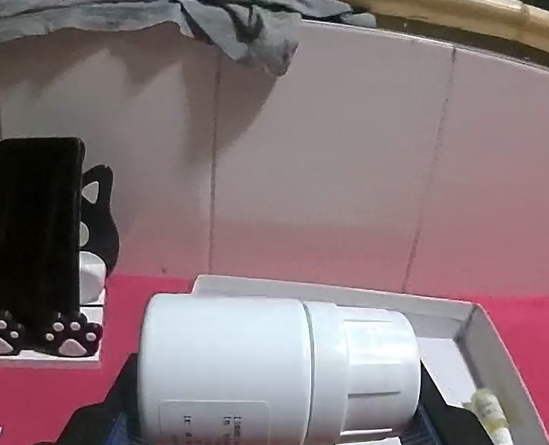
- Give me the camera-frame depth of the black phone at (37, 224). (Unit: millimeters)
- 321 mm.
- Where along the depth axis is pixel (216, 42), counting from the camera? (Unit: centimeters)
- 33.7 cm.
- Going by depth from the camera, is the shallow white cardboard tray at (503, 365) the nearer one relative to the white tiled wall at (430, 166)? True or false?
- True.
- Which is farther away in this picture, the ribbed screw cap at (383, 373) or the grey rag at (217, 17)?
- The grey rag.
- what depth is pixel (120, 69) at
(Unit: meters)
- 0.351 m.
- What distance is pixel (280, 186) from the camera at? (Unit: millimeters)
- 405 mm.
